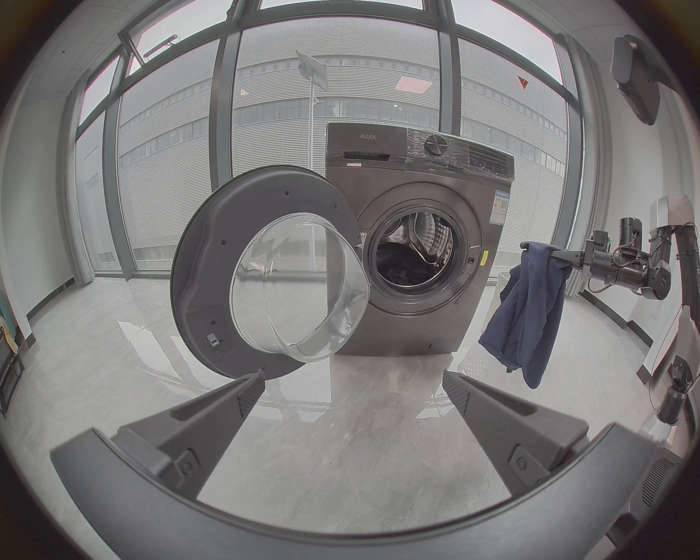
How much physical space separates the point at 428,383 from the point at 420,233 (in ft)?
2.076

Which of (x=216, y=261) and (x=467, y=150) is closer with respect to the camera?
(x=216, y=261)

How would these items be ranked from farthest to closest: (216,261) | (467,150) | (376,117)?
(376,117) > (467,150) > (216,261)

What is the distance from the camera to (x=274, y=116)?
0.937 metres

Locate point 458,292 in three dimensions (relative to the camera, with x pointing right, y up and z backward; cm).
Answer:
(39.8, -4.7, -63.5)

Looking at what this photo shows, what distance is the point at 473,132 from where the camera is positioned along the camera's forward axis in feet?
3.151

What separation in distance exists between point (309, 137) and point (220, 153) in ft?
1.923

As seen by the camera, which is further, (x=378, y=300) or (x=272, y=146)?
(x=272, y=146)

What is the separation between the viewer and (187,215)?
1.125 meters

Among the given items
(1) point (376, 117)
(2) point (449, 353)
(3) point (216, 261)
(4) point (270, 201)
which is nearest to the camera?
(3) point (216, 261)

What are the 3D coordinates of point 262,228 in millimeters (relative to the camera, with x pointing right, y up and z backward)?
(-136, 80, -275)

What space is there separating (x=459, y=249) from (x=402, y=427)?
2.011 ft

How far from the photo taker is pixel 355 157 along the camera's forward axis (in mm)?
449

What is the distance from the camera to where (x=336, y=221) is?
1.349ft

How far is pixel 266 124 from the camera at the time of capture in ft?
3.139

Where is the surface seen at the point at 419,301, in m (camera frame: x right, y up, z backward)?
(0.248, -0.078, -0.653)

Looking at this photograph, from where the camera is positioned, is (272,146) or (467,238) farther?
(272,146)

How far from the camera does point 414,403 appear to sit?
1.930ft

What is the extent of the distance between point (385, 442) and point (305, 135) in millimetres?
1567

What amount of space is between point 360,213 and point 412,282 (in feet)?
1.229

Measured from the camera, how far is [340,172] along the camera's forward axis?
47.2 cm

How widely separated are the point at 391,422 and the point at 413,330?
344mm

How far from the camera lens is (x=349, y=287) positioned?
0.433m
